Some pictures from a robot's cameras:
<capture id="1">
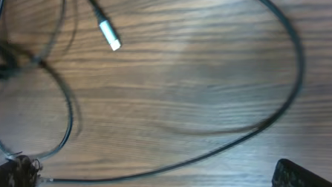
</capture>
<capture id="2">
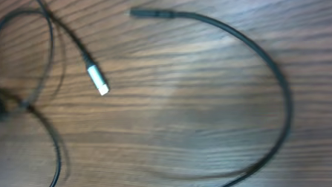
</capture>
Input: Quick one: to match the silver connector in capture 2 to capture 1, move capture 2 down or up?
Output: up
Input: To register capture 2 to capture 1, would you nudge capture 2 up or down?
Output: up
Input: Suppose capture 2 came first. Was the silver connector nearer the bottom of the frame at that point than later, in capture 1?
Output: yes
